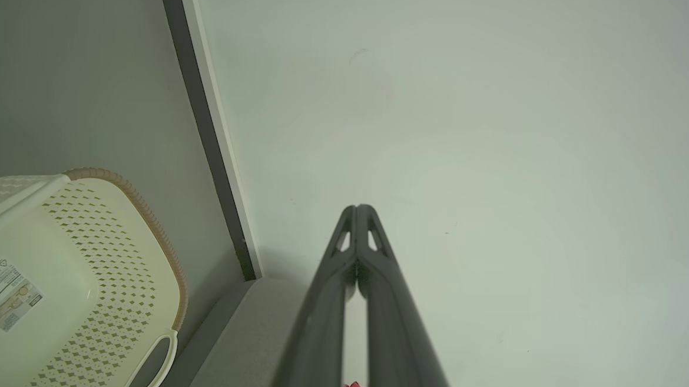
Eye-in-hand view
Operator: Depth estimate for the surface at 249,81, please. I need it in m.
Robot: 0.600 m.
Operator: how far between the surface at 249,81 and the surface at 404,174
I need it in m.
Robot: 0.370 m.
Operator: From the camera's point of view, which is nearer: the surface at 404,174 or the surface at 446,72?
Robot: The surface at 446,72.
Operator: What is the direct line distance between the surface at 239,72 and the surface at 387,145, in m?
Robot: 0.330 m.
